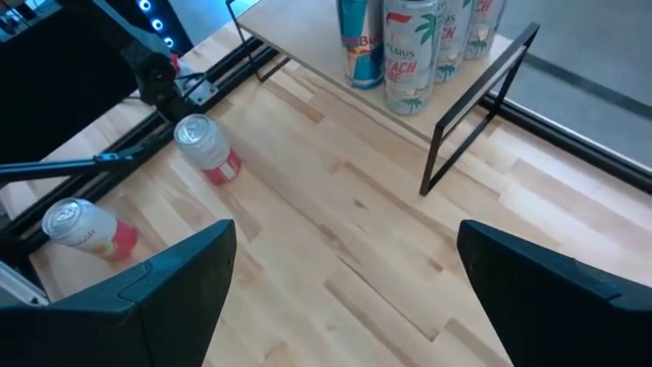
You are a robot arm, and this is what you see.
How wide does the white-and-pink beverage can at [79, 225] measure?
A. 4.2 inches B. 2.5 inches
B

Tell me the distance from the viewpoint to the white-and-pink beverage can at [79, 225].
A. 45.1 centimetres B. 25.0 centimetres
A

